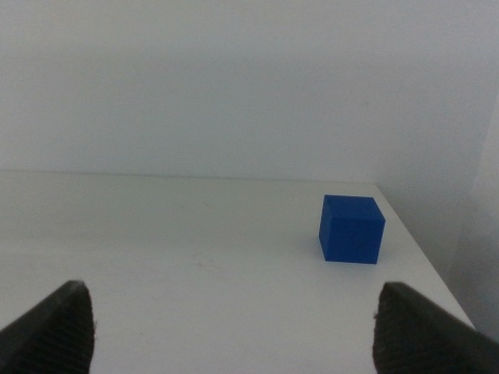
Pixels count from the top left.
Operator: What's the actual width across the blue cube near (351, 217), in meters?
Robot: Looks like 0.061 m.
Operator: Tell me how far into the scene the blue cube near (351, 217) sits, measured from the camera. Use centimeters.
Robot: Its depth is about 46.3 cm.
